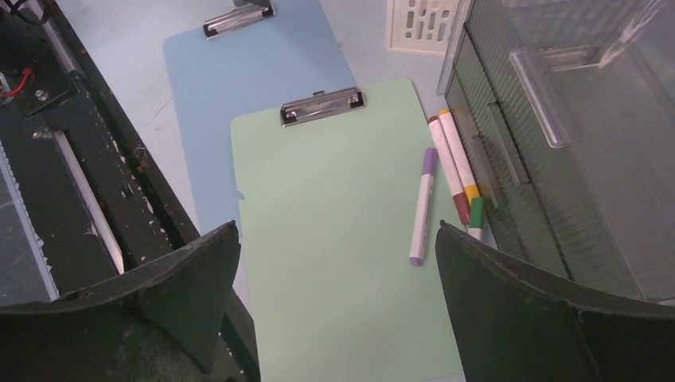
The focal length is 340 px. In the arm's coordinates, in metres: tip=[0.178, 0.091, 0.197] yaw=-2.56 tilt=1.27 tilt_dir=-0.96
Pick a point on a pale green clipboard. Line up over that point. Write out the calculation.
Pale green clipboard: pixel (350, 312)
Where the gripper would land: (359, 282)
Error right in the picture ≈ -0.009 m
Error up in the picture ≈ -0.026 m
Picture right, in the arm's axes = (cos(yaw), sin(yaw)) = (cos(-2.56), sin(-2.56)) = (-0.836, -0.549)
Picture up, in the arm's axes = (-sin(yaw), cos(yaw)) = (0.549, -0.836)
Move = error right × picture right + error up × picture up = -0.009 × (-0.836, -0.549) + (-0.026) × (0.549, -0.836) = (-0.007, 0.027) m
New position = tip + move = (0.178, 0.091) + (-0.007, 0.027) = (0.171, 0.118) m
Distance to move = √((-0.007)² + 0.027²) = 0.028 m
Lined up before moving (within 0.02 m)? 0.028 ≥ 0.02, so no
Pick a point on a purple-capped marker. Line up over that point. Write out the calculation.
Purple-capped marker: pixel (418, 247)
Where the gripper would land: (359, 282)
Error right in the picture ≈ 0.057 m
Error up in the picture ≈ 0.032 m
Picture right, in the arm's axes = (cos(yaw), sin(yaw)) = (cos(-2.56), sin(-2.56)) = (-0.836, -0.549)
Picture up, in the arm's axes = (-sin(yaw), cos(yaw)) = (0.549, -0.836)
Move = error right × picture right + error up × picture up = 0.057 × (-0.836, -0.549) + 0.032 × (0.549, -0.836) = (-0.030, -0.058) m
New position = tip + move = (0.178, 0.091) + (-0.030, -0.058) = (0.148, 0.033) m
Distance to move = √((-0.030)² + (-0.058)²) = 0.065 m
Lined up before moving (within 0.02 m)? 0.065 ≥ 0.02, so no
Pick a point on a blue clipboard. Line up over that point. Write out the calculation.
Blue clipboard: pixel (261, 67)
Where the gripper would land: (359, 282)
Error right in the picture ≈ -0.117 m
Error up in the picture ≈ 0.267 m
Picture right, in the arm's axes = (cos(yaw), sin(yaw)) = (cos(-2.56), sin(-2.56)) = (-0.836, -0.549)
Picture up, in the arm's axes = (-sin(yaw), cos(yaw)) = (0.549, -0.836)
Move = error right × picture right + error up × picture up = -0.117 × (-0.836, -0.549) + 0.267 × (0.549, -0.836) = (0.244, -0.159) m
New position = tip + move = (0.178, 0.091) + (0.244, -0.159) = (0.422, -0.068) m
Distance to move = √(0.244² + (-0.159)²) = 0.291 m
Lined up before moving (within 0.02 m)? 0.291 ≥ 0.02, so no
